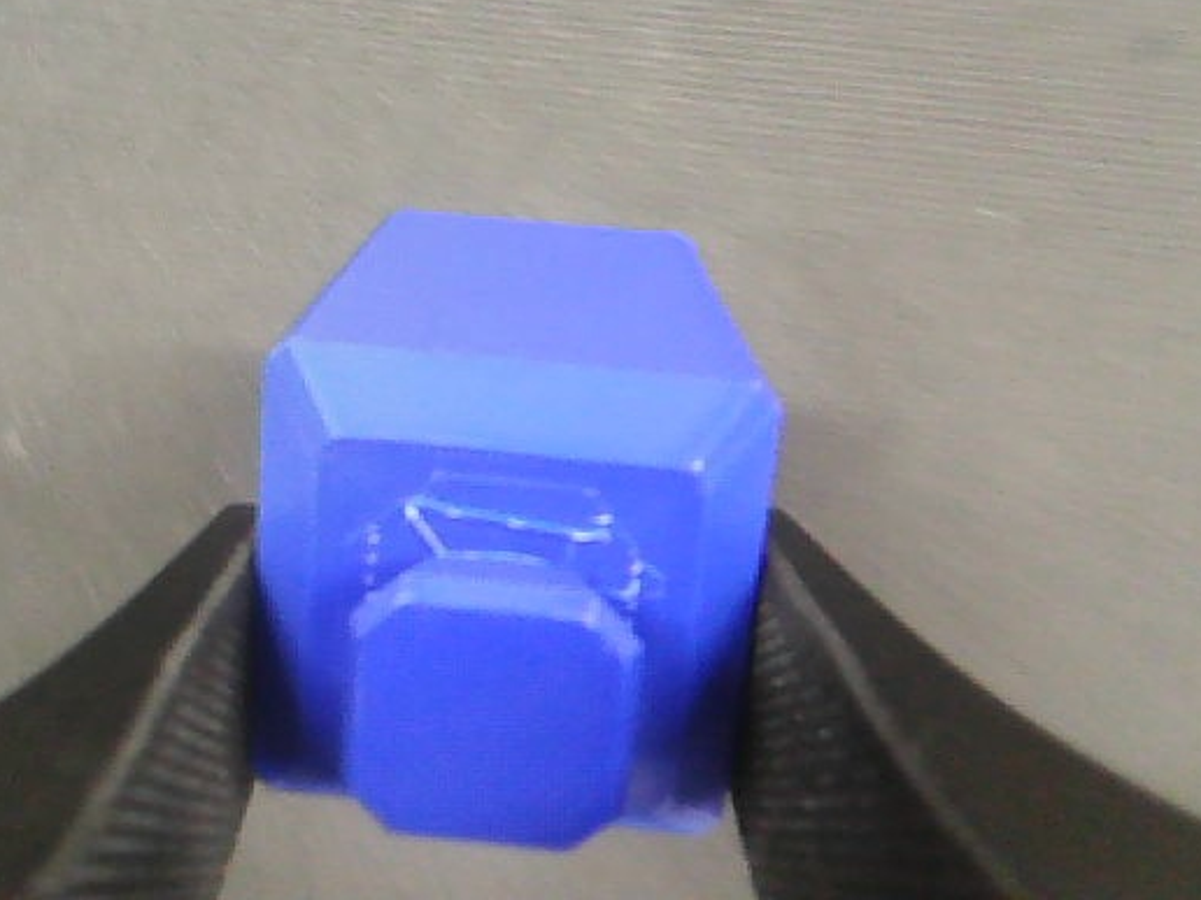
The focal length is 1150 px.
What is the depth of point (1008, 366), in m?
0.242
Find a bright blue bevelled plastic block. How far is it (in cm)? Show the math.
Pixel: (520, 429)
Opposite edges: (262, 509), (759, 552)
Apparent size = √((759 - 262)² + (552 - 509)²) = 499 px
Physical size ≈ 4.6 cm
Distance from the camera = focal length · physical size / apparent size = 1150 · 4.6 / 499 = 10.6 cm
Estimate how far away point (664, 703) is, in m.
0.104
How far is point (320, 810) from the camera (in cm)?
24.0
